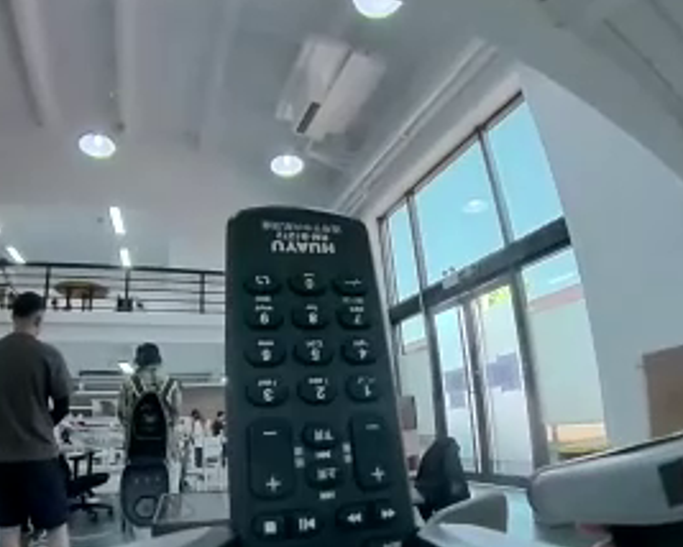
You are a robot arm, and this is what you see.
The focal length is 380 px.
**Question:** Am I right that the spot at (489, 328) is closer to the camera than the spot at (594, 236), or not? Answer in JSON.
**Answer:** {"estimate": false}

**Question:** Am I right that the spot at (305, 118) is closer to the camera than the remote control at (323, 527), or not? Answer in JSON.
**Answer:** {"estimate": false}

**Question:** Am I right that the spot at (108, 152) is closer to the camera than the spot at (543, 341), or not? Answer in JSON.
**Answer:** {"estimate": false}

